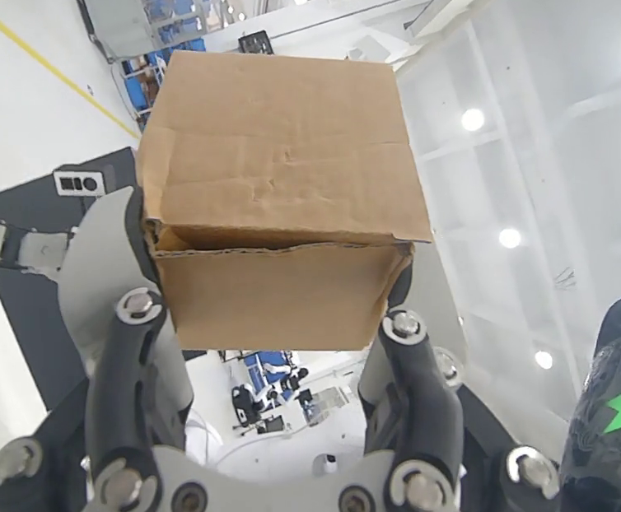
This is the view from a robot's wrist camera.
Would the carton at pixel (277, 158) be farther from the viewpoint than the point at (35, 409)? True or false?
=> False
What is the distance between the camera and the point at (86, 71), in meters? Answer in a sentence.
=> The camera is separated from the point at (86, 71) by 4.392m.
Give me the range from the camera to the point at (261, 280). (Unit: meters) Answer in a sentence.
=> The point at (261, 280) is at a depth of 0.108m.
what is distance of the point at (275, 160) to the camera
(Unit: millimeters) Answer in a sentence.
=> The point at (275, 160) appears at a camera distance of 104mm.
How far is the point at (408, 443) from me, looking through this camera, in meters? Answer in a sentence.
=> In this image, the depth of the point at (408, 443) is roughly 0.073m.
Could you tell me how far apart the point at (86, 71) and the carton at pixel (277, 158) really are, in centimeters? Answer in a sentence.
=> The 3D distance between the point at (86, 71) and the carton at pixel (277, 158) comes to 555.5cm.
